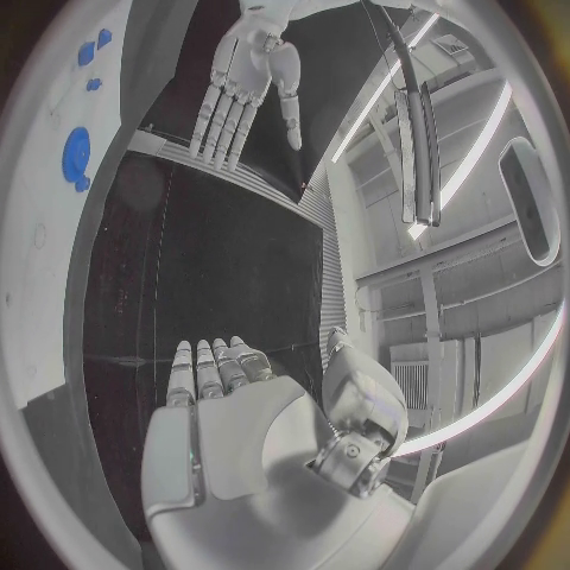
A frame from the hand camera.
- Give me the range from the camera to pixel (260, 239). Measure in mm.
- 985 mm.
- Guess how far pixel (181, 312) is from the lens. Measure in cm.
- 66.2 cm.
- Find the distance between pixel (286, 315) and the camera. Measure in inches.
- 41.5 in.
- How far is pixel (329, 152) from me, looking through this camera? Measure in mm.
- 2070 mm.
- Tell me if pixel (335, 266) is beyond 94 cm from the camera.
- Yes.
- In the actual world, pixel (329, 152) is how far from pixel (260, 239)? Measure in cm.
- 196.8 cm.
